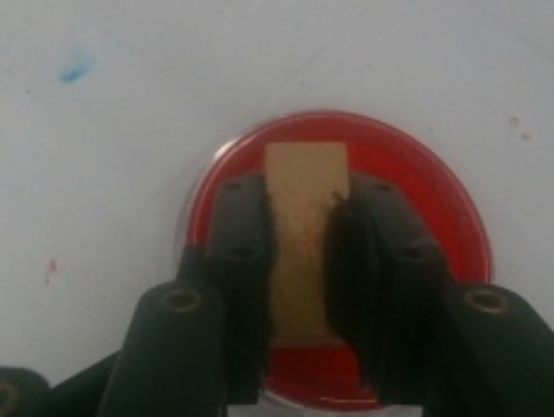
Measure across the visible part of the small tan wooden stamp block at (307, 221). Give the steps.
Actual span ≈ 3.8 cm
Edge pixels: (307, 143), (307, 347)
Span in pixels = 347 - 143 = 204 px
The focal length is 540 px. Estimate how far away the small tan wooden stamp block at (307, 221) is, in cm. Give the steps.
Distance from the camera = focal length · actual span / span in pixels = 540 · 3.8 / 204 = 10.1 cm
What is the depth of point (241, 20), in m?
0.172
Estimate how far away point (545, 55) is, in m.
0.182
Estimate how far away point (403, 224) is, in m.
0.085
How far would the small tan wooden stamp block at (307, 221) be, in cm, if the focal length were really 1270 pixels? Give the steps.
Distance from the camera = focal length · actual span / span in pixels = 1270 · 3.8 / 204 = 23.7 cm
